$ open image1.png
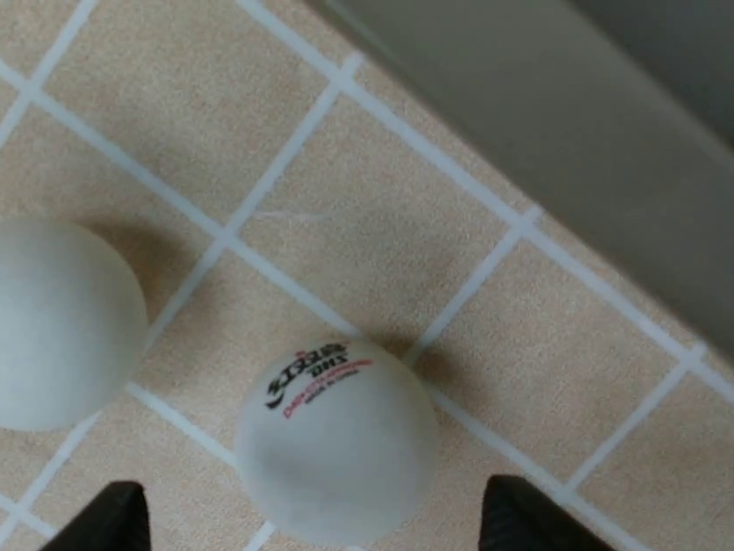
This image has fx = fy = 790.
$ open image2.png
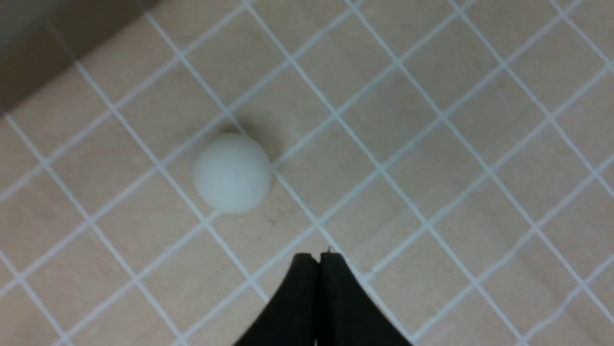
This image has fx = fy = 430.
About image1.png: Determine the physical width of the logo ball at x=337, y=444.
Probably around 37 mm.

